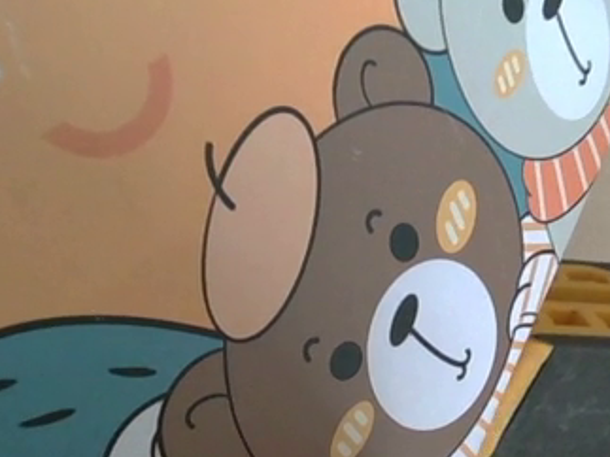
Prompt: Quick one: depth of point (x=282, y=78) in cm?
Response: About 7.7 cm.

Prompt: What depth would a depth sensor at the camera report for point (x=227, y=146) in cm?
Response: Somewhere near 7.5 cm.

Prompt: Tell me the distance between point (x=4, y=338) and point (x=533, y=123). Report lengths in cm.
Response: My estimate is 7.4 cm.

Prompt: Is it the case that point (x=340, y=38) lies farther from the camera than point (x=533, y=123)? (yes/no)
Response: no

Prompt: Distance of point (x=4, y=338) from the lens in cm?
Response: 6.5 cm or so.

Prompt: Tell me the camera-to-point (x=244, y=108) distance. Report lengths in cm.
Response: Point (x=244, y=108) sits about 7.5 cm away.

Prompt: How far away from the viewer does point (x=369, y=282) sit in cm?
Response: 9.0 cm or so.

